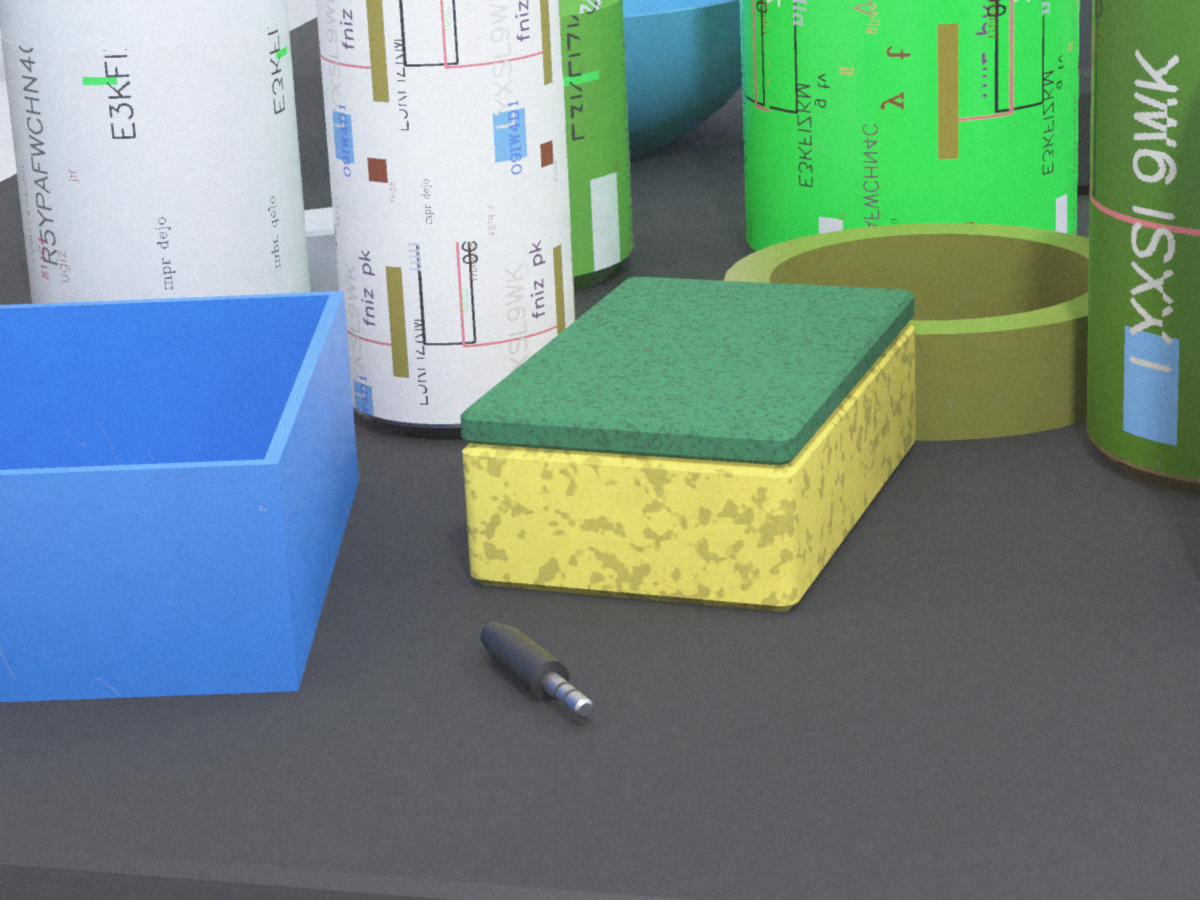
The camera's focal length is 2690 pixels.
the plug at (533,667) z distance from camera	460 mm
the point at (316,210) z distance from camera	712 mm
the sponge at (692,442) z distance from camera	488 mm
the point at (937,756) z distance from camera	434 mm
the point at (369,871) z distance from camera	406 mm
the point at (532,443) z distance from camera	499 mm
